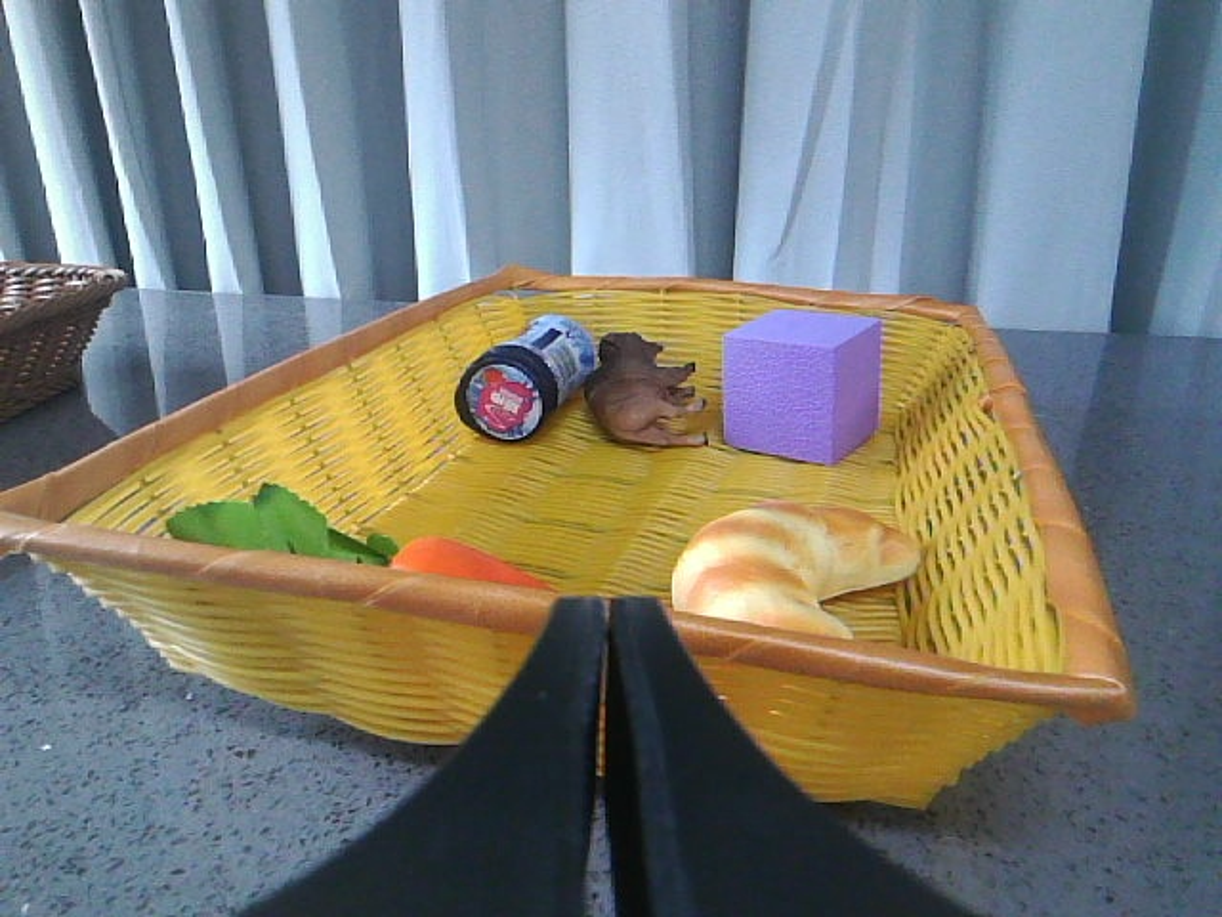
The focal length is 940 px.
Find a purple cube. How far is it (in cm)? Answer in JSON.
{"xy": [799, 371], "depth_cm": 44.9}
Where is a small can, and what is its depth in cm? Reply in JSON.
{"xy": [527, 373], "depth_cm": 46.3}
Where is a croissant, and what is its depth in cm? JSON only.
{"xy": [766, 562], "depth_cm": 29.7}
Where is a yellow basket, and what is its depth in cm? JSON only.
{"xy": [999, 639], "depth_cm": 24.3}
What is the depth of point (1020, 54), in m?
0.65
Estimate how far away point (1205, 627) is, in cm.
34.6
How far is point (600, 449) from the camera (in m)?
0.48
